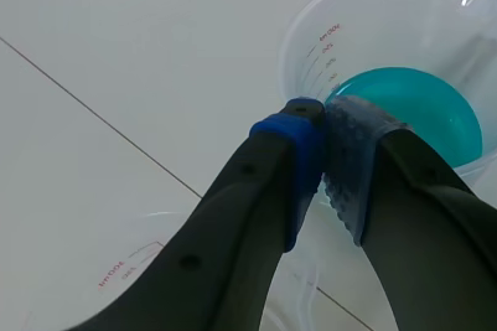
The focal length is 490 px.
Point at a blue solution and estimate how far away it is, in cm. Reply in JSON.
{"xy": [415, 96], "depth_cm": 24.4}
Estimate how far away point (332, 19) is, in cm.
22.2
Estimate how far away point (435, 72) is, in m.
0.242
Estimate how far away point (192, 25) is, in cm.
32.8
